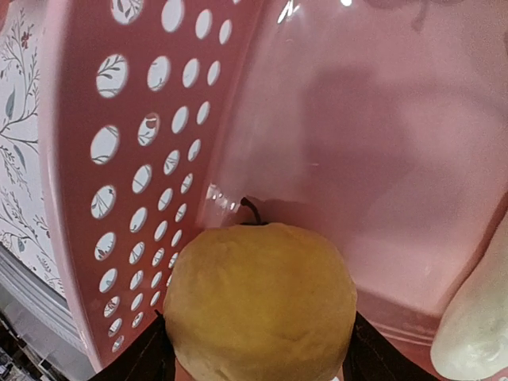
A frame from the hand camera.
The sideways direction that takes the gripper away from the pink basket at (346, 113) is left.
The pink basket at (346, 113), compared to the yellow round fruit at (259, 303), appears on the right side in the image.
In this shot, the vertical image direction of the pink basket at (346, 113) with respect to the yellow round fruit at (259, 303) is up.
